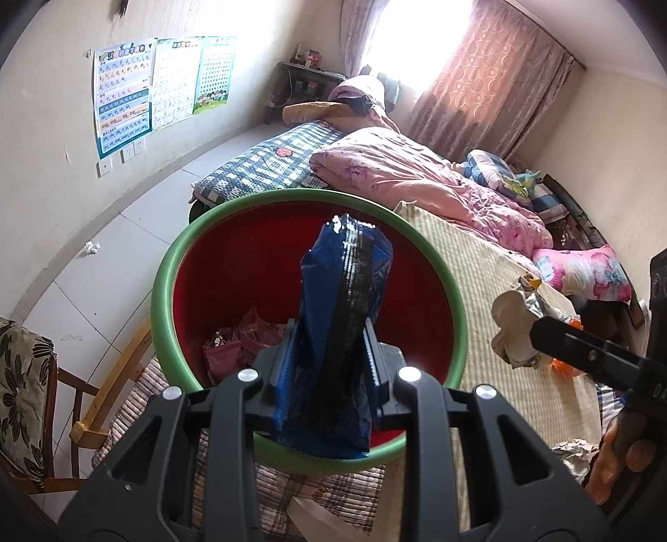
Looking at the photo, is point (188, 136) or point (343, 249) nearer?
point (343, 249)

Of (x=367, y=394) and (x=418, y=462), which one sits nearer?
(x=418, y=462)

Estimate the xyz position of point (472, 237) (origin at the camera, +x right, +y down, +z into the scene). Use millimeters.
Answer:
(248, -42, 406)

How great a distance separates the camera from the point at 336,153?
0.928 metres

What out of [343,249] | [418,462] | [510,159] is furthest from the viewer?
[510,159]

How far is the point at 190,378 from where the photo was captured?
0.316 feet

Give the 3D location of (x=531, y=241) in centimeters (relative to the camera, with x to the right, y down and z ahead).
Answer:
(111.4, -11.4, 111.3)

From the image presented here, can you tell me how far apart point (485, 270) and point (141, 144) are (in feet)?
5.354

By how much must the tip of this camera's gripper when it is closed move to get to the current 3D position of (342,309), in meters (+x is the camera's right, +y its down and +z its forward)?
(0.005, -0.015, -0.024)

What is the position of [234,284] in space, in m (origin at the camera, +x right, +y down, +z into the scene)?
(-0.100, 0.024, 0.250)

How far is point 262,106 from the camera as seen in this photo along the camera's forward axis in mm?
2143

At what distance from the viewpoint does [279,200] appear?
0.755 feet

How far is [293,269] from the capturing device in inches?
11.17

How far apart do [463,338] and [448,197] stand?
2.973 ft

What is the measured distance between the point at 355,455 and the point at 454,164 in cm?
186.9

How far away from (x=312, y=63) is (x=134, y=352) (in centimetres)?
288.0

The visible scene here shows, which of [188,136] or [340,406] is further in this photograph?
[188,136]

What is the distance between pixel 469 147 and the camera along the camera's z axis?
2256mm

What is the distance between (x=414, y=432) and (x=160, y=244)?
1358 mm

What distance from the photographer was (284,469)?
0.091 meters

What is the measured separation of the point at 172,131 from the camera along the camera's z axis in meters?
1.235

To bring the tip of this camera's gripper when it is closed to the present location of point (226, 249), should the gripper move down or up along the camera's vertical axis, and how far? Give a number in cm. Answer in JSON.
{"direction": "up", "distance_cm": 4.6}

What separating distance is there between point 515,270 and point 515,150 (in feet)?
8.435

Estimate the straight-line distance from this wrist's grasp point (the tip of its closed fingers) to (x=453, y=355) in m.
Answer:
0.108

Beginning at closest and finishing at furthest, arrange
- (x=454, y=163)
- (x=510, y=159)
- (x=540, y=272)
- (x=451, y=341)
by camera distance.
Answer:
(x=451, y=341)
(x=540, y=272)
(x=454, y=163)
(x=510, y=159)

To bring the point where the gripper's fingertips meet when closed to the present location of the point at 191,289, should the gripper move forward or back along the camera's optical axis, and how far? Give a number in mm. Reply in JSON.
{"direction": "forward", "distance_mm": 47}

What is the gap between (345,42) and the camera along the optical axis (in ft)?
6.170
